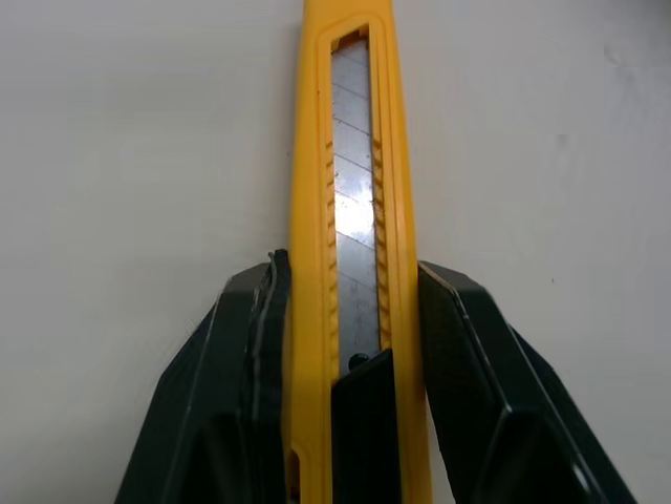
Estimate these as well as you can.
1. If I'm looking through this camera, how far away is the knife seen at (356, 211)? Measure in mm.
97mm
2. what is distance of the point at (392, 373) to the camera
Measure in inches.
3.3in
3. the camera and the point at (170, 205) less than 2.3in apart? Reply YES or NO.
NO
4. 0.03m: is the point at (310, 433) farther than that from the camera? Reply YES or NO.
YES
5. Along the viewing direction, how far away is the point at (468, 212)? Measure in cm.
9.6cm
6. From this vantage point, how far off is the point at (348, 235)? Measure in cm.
9.5cm
